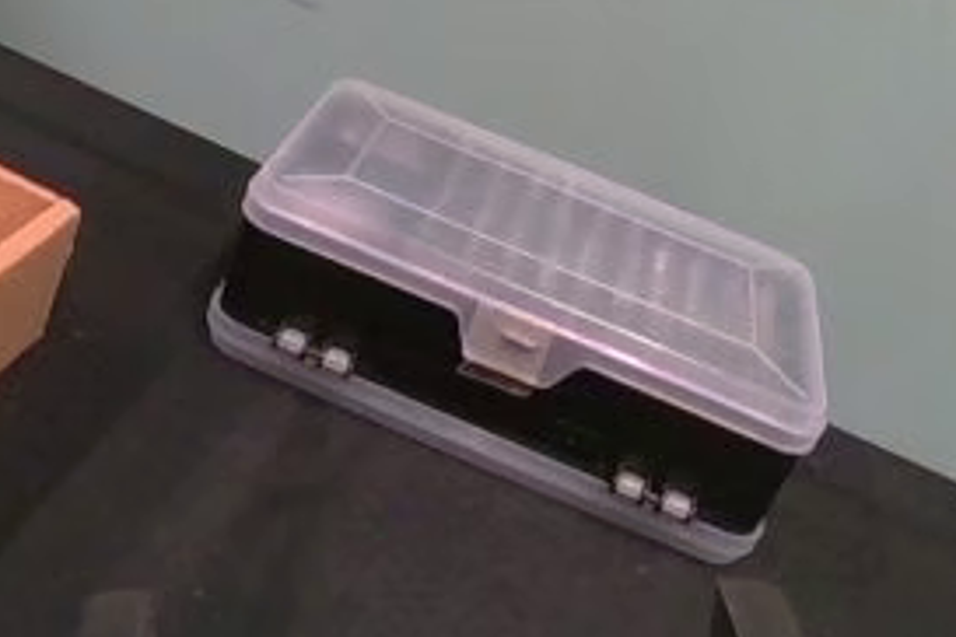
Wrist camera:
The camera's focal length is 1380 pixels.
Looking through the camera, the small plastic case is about 346mm away.
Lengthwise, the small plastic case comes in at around 153mm.
